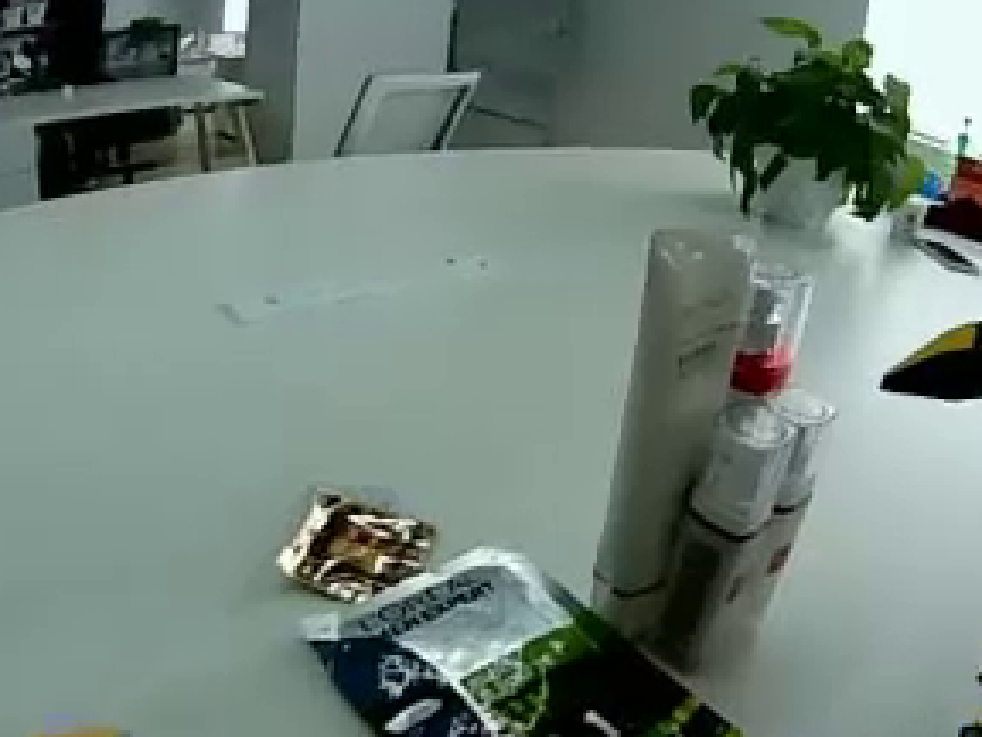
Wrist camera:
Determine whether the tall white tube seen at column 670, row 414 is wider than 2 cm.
Yes.

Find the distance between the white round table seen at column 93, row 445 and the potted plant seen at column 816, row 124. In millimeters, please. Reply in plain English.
The white round table seen at column 93, row 445 and the potted plant seen at column 816, row 124 sit about 997 mm from each other.

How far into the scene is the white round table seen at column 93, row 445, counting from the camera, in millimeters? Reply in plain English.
The camera is separated from the white round table seen at column 93, row 445 by 385 mm.

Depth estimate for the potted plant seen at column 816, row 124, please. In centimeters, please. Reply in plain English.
The camera is separated from the potted plant seen at column 816, row 124 by 96.1 cm.

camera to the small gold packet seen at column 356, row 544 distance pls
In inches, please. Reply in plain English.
In camera coordinates, the small gold packet seen at column 356, row 544 has a depth of 13.6 in.

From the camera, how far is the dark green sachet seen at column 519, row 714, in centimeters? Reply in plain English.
The dark green sachet seen at column 519, row 714 has a depth from the camera of 27.0 cm.

